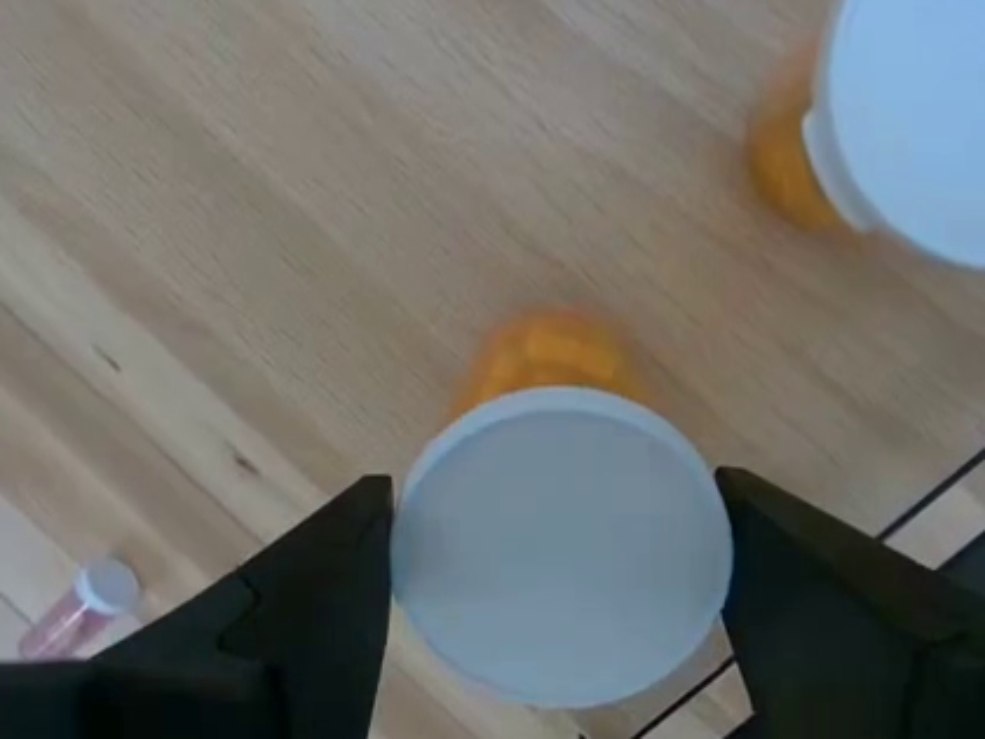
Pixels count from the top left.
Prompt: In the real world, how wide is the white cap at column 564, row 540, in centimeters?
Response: approx. 4.2 cm

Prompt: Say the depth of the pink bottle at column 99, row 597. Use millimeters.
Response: approx. 341 mm

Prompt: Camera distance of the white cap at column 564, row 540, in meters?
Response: approx. 0.093 m

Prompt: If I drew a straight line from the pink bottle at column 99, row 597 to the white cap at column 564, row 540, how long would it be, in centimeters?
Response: approx. 31.7 cm

